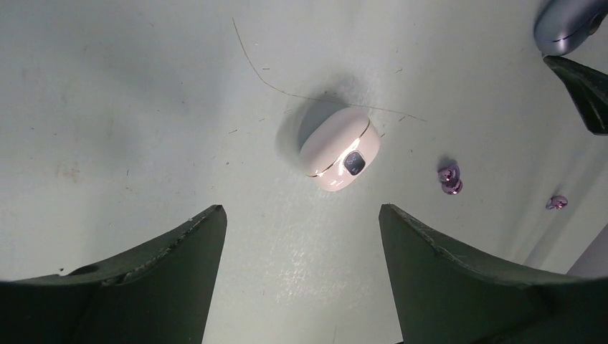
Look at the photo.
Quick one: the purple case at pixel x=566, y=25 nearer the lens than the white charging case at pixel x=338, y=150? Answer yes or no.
No
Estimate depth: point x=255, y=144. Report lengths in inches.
7.3in
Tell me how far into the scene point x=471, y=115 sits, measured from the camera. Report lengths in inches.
10.5in
